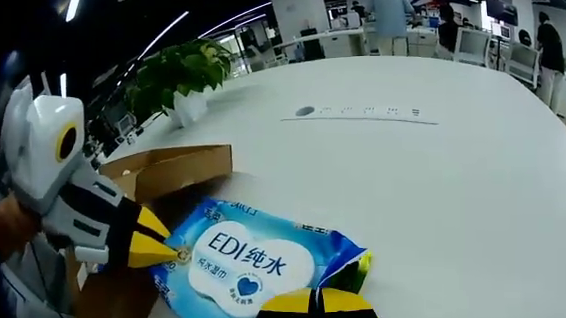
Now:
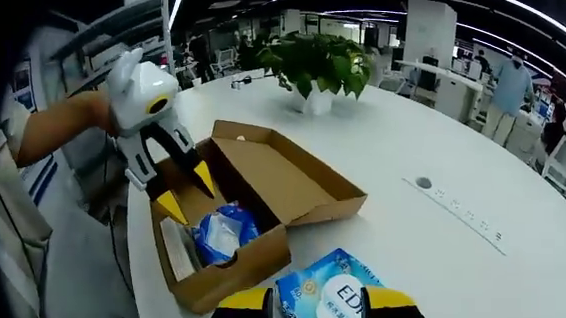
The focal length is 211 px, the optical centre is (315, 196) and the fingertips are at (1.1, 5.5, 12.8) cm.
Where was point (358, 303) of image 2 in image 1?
[236, 247]
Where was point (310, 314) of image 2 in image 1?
[186, 283]
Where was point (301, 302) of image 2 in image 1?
[175, 273]
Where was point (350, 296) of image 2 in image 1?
[224, 242]
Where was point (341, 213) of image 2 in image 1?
[207, 175]
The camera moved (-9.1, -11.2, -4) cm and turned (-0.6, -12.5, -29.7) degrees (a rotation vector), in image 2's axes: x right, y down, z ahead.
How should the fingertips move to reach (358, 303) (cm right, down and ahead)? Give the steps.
Match in image 1: (236, 247)
Lens distortion: too large to triangulate
Depth ≈ 21.3 cm
Right of the camera ≈ 4.8 cm
Down from the camera ≈ 12.1 cm
From the fingertips = (right, down, depth) - fingertips = (4.8, 12.1, 21.3) - (1.1, 5.5, 12.8) = (3.7, 6.6, 8.5) cm
If I closed now, would that point be between the fingertips? no
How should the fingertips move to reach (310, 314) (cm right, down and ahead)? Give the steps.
Match in image 1: (186, 283)
Lens distortion: too large to triangulate
Depth ≈ 20.3 cm
Right of the camera ≈ -0.6 cm
Down from the camera ≈ 12.8 cm
From the fingertips = (right, down, depth) - fingertips = (-0.6, 12.8, 20.3) - (1.1, 5.5, 12.8) = (-1.7, 7.3, 7.5) cm
If I closed now, would that point be between the fingertips? no
